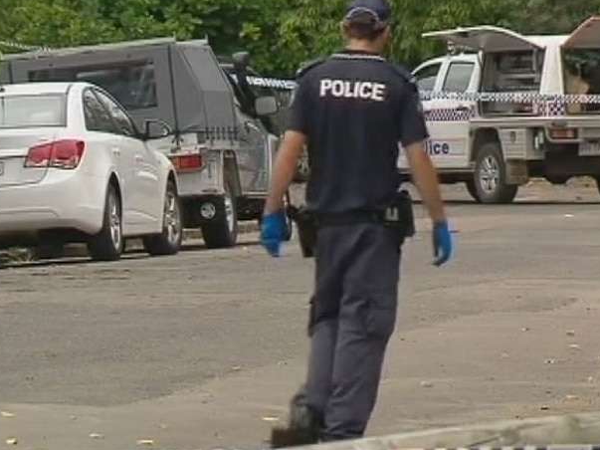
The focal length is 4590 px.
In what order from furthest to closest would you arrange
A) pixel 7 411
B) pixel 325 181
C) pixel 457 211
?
1. pixel 457 211
2. pixel 7 411
3. pixel 325 181

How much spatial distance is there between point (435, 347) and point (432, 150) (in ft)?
107

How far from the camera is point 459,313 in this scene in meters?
29.1

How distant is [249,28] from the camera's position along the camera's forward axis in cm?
7949

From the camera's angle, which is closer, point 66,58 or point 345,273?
point 345,273

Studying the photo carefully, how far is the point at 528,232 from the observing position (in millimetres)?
44133

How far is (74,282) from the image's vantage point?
33.0 meters

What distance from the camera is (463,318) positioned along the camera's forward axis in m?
28.4

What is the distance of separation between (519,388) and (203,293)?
30.3 feet

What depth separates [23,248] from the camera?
135 ft

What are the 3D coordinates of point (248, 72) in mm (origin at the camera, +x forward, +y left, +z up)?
(55276, 623, 1840)

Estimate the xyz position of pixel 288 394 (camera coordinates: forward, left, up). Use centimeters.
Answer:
(2178, 6, -81)

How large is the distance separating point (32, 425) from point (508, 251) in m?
19.6

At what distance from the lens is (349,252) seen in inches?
667

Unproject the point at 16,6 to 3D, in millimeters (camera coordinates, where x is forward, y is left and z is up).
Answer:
(77476, 4790, 3690)

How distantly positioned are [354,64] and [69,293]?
14534mm

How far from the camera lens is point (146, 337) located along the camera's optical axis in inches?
1034

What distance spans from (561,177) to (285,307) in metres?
28.3

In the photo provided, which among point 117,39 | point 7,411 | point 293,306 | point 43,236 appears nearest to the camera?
point 7,411

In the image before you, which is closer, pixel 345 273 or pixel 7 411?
pixel 345 273

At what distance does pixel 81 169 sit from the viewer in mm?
35650

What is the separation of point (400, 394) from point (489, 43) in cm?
3553
